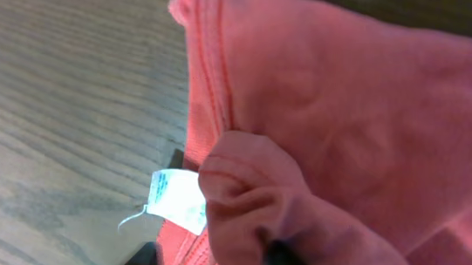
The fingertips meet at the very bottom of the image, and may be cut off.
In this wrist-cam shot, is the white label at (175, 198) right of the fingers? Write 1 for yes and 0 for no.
0
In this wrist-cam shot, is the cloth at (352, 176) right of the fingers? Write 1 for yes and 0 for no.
1
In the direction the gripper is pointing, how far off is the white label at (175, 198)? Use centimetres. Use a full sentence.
For the fingertips to be even with the white label at (175, 198), the arm must advance 3.9 centimetres.
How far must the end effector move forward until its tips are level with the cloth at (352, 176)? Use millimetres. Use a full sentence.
Projected onto the approach axis, the distance from the fingertips to the cloth at (352, 176) comes to 19 millimetres.
